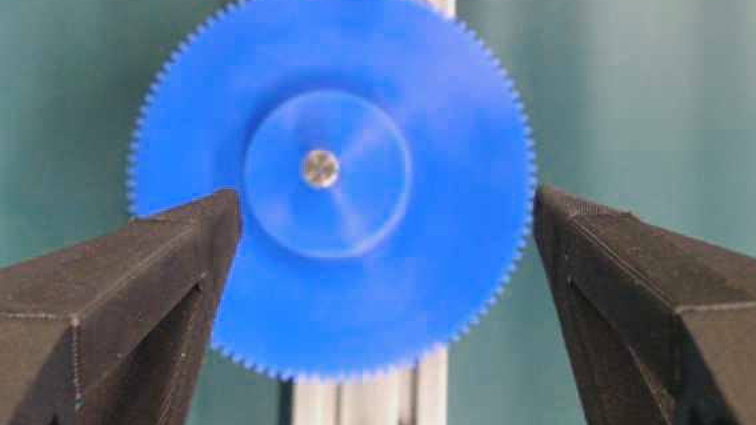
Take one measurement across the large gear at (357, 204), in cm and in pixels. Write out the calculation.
Physical span ≈ 14.7 cm
Opposite edges: (234, 4), (442, 343)
Span in pixels = √((442 − 234)² + (343 − 4)²) = 398 px
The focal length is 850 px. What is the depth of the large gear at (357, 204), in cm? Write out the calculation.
Distance = focal length × physical span / span in pixels = 850 × 14.7 / 398 = 31.4 cm
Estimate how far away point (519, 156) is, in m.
0.310
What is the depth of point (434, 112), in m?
0.310
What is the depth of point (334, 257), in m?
0.301
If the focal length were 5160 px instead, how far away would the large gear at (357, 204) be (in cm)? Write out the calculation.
Distance = focal length × physical span / span in pixels = 5160 × 14.7 / 398 = 190.6 cm
